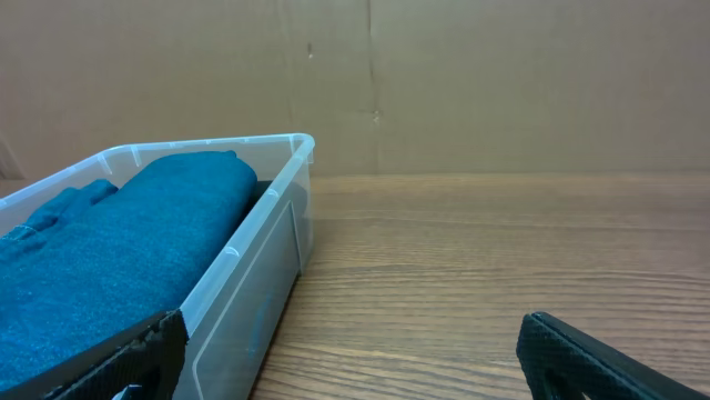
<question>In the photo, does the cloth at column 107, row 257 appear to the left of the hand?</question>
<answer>yes</answer>
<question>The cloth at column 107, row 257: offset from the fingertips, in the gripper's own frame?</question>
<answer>left: 15.9 centimetres, down: 5.9 centimetres and forward: 12.2 centimetres</answer>
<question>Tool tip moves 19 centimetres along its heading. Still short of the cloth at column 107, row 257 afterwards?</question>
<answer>no</answer>
